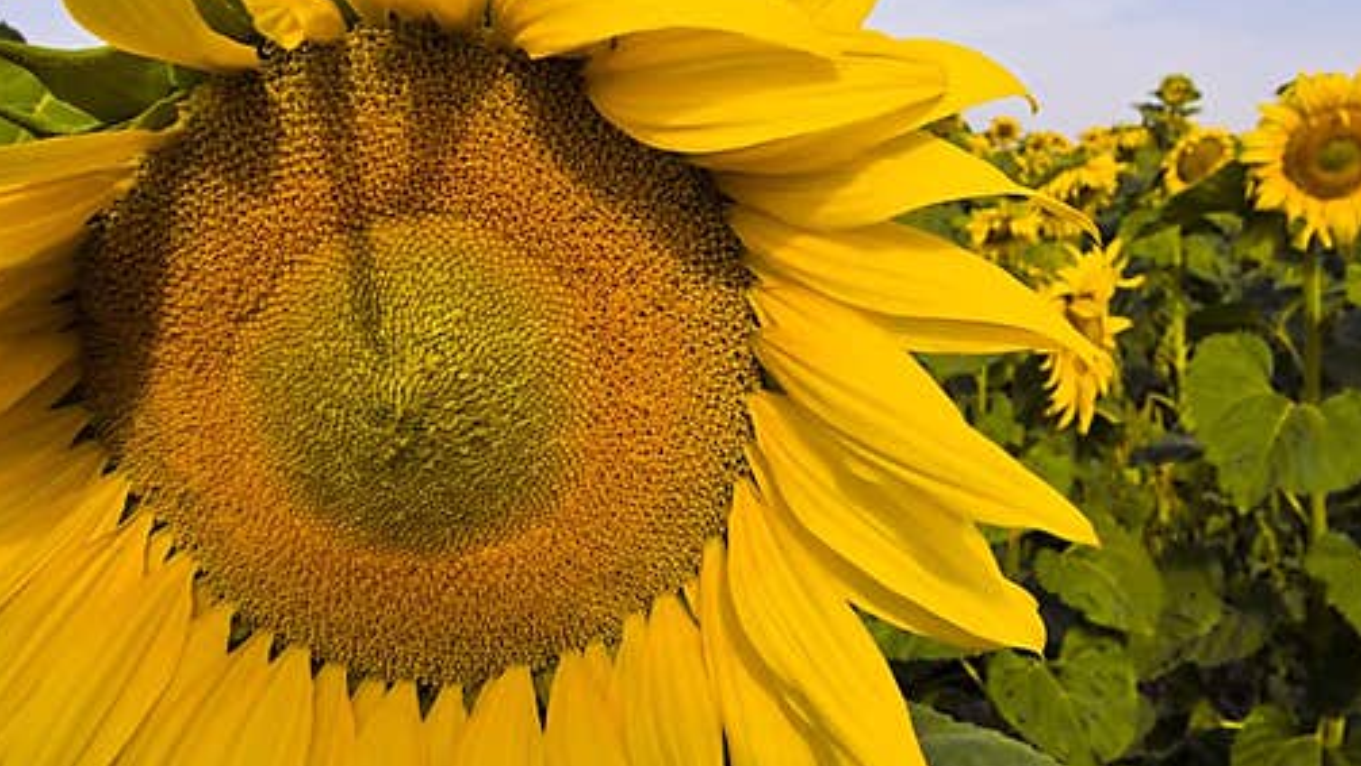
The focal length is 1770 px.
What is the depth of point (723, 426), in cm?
36.2
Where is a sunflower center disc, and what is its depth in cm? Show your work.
Pixel: (423, 353)
Endpoints: (131, 190), (721, 526)
Size in the image = sqrt((721 - 131)^2 + (526 - 190)^2) = 679 px
Actual size ≈ 13.3 cm
Distance from the camera = focal length * actual size / size in the image = 1770 * 13.3 / 679 = 34.7 cm
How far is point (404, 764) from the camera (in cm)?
37.3
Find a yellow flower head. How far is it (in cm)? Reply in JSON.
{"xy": [396, 407], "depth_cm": 34.6}
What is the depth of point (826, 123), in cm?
30.8
